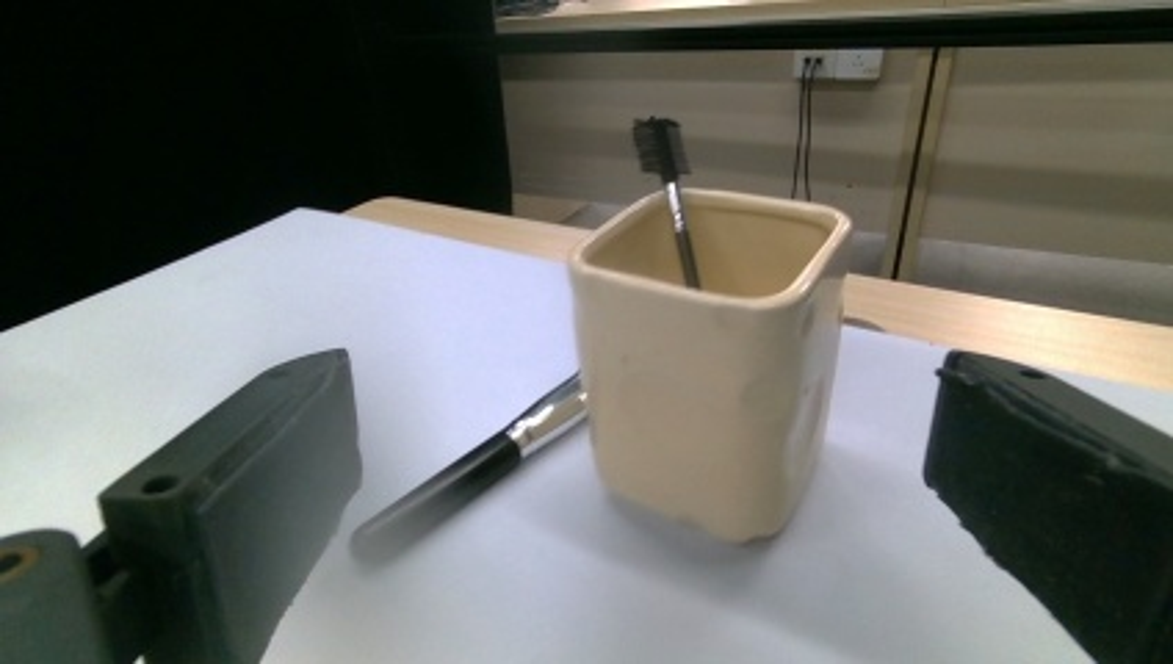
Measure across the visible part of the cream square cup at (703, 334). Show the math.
True size ~ 12.9 cm
Endpoints: (636, 503), (758, 197)
Size in the image = sqrt((758 - 636)**2 + (503 - 197)**2) = 329 px
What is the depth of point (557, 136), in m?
1.68
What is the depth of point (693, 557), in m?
0.23
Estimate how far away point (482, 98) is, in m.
1.33
